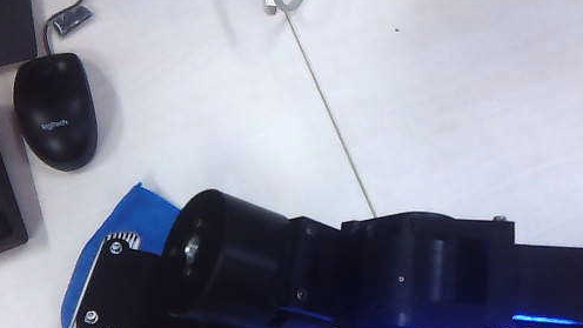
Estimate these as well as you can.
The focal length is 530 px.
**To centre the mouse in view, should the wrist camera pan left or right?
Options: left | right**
left

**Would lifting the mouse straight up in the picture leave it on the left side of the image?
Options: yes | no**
yes

